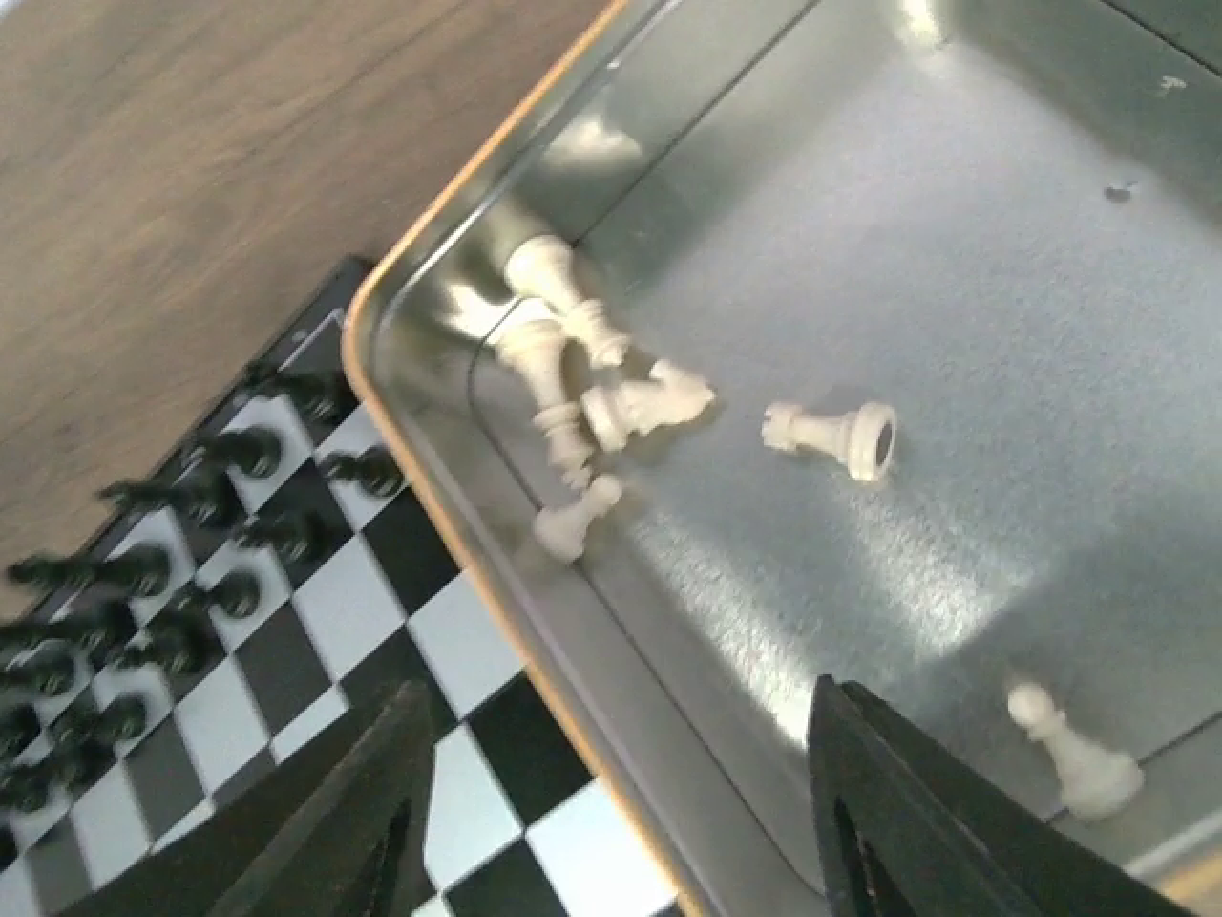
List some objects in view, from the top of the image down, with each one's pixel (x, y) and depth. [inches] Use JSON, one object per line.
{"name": "white chess piece", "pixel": [541, 266], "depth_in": 7.9}
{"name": "metal tray", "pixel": [946, 277], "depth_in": 6.9}
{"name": "white chess piece", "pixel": [533, 350], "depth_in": 7.9}
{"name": "white chess piece", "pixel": [673, 396], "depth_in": 7.5}
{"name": "black chess piece", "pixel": [321, 398], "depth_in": 8.9}
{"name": "white chess piece", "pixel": [862, 440], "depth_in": 6.5}
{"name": "black chess piece", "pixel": [254, 451], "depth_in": 9.1}
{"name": "black chess piece", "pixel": [375, 470], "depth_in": 8.3}
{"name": "black chess piece", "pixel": [203, 499], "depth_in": 9.5}
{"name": "white chess piece", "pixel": [562, 532], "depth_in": 7.6}
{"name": "black chess piece", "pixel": [296, 537], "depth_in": 8.8}
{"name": "black chess piece", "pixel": [144, 570], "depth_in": 9.7}
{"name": "black chess piece", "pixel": [237, 593], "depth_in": 9.1}
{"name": "black chess piece", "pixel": [172, 646], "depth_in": 9.4}
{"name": "black chess piece", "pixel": [50, 673], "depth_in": 10.3}
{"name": "black chess piece", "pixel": [125, 719], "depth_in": 9.6}
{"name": "white chess piece", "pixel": [1098, 782], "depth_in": 5.6}
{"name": "black and white chessboard", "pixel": [518, 824], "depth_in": 7.5}

